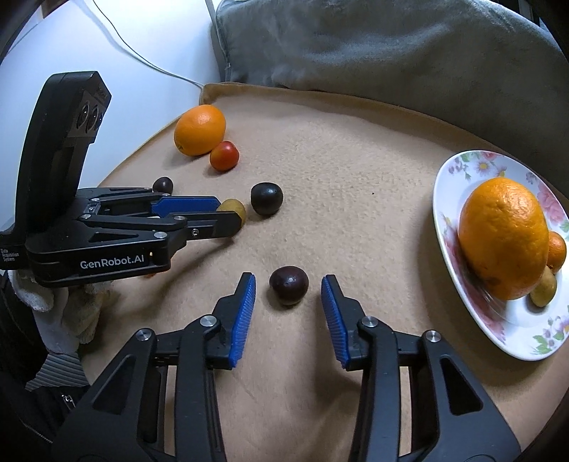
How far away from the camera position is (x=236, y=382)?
10.3 cm

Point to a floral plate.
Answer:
[473,313]

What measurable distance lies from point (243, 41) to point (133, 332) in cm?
44.2

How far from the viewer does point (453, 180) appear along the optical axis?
131 millimetres

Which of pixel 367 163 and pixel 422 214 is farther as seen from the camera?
pixel 367 163

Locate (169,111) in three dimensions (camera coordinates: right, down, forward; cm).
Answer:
(-22.3, -21.7, 33.6)

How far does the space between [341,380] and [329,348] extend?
0.021m

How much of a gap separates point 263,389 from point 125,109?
432 mm

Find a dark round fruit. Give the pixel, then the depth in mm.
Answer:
(289, 285), 122 mm

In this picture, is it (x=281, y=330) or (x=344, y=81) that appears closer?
(x=281, y=330)

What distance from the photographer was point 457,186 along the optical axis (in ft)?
0.430

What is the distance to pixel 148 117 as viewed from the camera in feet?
1.009

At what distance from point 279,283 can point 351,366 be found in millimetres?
68

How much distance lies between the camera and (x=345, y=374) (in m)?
0.096

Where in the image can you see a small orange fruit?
(558, 254)

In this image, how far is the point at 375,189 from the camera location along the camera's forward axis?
17.0 cm

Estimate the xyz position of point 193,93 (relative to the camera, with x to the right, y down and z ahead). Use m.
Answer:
(-0.185, -0.261, 0.352)

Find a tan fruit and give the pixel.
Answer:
(543,292)

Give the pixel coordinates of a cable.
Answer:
[169, 74]

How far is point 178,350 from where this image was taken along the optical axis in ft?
0.207

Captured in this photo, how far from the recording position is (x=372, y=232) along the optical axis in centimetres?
14.8

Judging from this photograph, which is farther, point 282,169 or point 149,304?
point 282,169
